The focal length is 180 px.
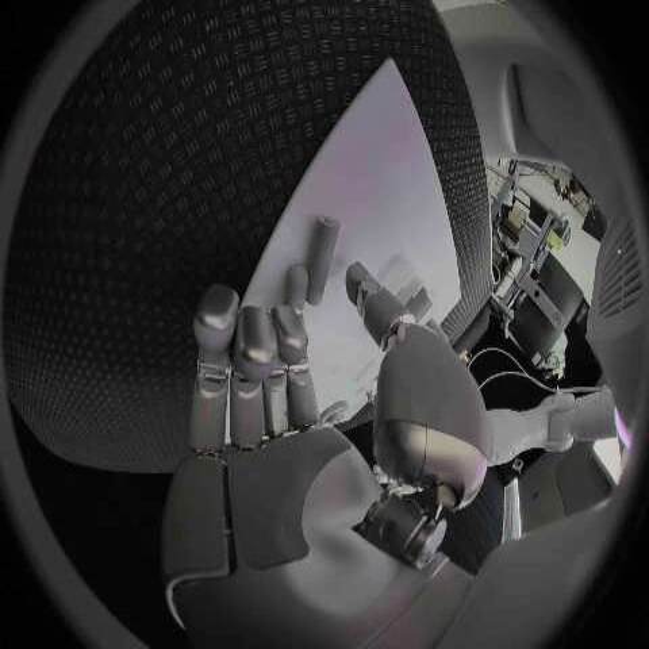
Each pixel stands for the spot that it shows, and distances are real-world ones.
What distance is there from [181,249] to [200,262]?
0.045ft

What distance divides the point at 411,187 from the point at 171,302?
0.191 m

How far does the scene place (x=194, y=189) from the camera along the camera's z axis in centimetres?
7.1

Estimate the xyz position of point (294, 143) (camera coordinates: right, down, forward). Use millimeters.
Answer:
(-14, -77, 79)

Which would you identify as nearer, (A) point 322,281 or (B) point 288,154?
(B) point 288,154

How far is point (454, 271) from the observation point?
238 millimetres

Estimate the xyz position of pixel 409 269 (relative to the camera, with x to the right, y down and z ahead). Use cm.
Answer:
(8.6, -4.2, 16.1)

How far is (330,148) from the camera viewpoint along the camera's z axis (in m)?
0.084

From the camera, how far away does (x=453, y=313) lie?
36.7cm

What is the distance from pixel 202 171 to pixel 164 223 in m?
0.031

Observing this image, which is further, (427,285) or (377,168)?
(427,285)

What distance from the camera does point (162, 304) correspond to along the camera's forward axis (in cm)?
9.6

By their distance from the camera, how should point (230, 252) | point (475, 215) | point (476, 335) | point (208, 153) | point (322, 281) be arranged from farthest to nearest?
point (476, 335) → point (475, 215) → point (322, 281) → point (230, 252) → point (208, 153)

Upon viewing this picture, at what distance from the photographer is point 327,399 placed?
0.977ft

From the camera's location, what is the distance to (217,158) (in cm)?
6.8

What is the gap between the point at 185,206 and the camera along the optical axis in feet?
0.240

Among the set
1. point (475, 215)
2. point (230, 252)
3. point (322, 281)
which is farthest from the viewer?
point (475, 215)

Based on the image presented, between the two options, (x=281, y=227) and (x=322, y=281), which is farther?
(x=322, y=281)

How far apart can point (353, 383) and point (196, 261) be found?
0.275 metres

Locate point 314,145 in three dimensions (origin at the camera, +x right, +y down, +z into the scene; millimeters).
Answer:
(-3, -80, 83)

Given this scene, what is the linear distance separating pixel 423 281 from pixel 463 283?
0.174 m

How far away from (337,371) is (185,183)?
0.753 ft

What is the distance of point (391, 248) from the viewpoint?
152 millimetres
